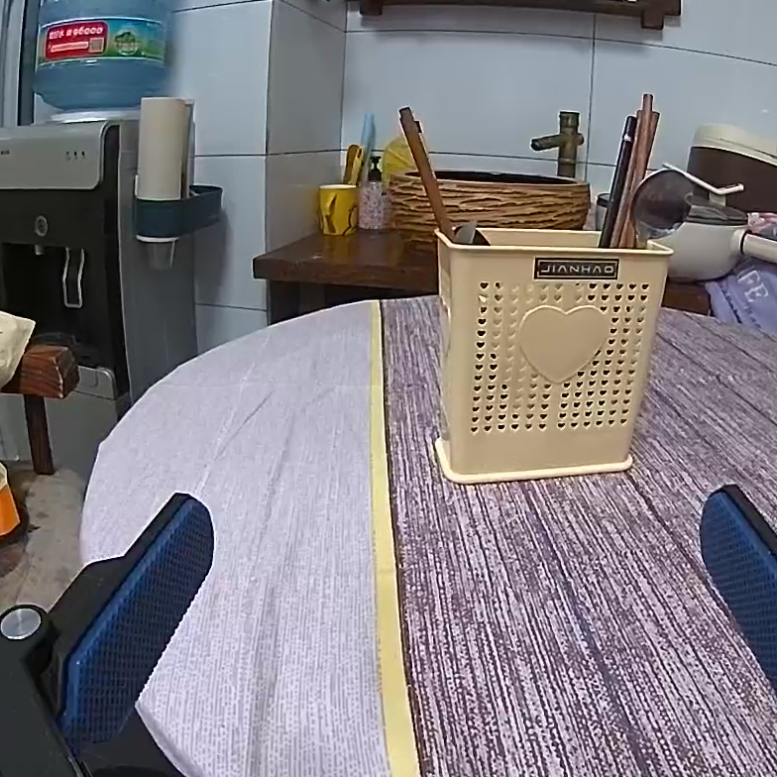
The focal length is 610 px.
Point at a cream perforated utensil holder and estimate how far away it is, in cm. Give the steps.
Position in the image: (543, 358)
Endpoints: (442, 355), (651, 356)
Apparent span = sqrt((651 - 442)^2 + (356 - 355)^2) = 209 px
True span: about 13.5 cm
Depth = focal length * true span / apparent span = 610 * 13.5 / 209 = 39.4 cm
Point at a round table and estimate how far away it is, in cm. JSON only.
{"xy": [609, 645], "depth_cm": 24.6}
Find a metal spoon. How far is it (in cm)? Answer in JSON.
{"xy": [660, 203], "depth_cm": 37.6}
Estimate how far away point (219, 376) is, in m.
0.53
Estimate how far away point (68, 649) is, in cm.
6.0
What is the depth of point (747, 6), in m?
1.19
